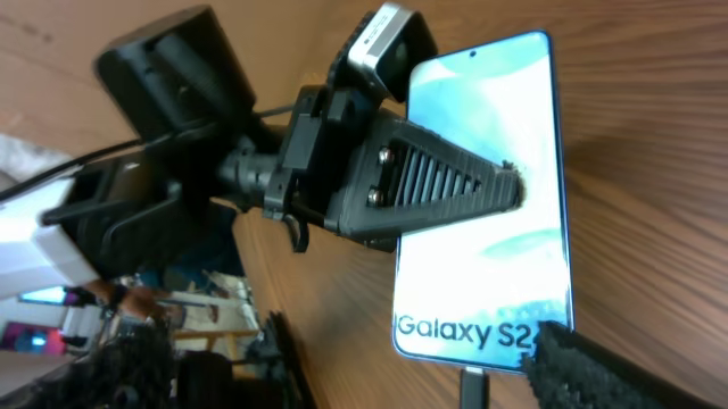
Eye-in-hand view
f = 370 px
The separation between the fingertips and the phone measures 7.7 cm.
